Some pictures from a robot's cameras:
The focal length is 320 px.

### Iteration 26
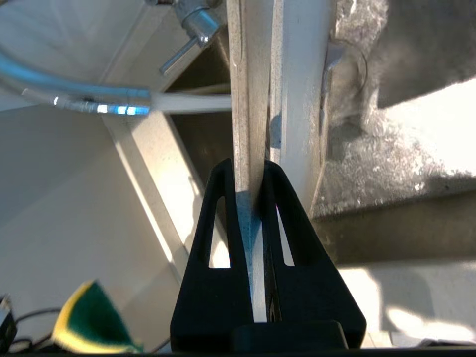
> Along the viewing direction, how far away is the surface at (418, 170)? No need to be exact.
57 centimetres

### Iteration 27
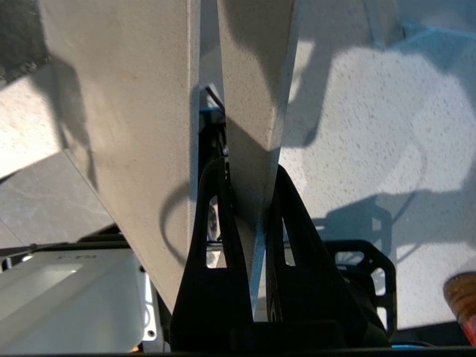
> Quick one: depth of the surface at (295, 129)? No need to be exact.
39 centimetres

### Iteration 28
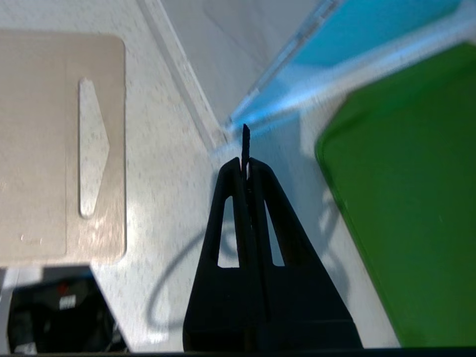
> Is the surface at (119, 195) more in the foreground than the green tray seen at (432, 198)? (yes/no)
yes

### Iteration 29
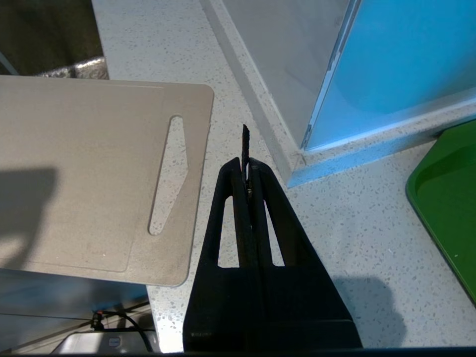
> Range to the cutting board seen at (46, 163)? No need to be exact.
36 centimetres
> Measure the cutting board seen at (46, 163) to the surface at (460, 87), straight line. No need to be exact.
45 centimetres
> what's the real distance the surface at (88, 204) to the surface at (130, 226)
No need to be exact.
6 centimetres

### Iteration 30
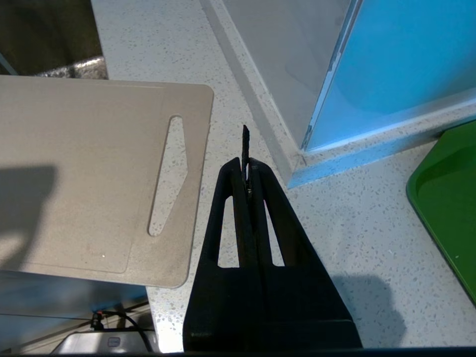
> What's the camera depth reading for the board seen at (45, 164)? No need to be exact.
36 centimetres
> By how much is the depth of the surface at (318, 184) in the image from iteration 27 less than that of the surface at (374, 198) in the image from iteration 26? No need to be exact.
21 centimetres
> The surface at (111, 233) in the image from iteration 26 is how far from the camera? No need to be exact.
73 centimetres
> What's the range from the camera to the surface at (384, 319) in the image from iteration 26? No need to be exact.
45 centimetres
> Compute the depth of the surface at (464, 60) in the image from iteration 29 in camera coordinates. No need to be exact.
28 centimetres
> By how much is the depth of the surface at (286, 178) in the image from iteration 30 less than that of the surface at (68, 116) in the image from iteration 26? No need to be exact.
41 centimetres
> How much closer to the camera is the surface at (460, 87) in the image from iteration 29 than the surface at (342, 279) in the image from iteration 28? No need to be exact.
8 centimetres
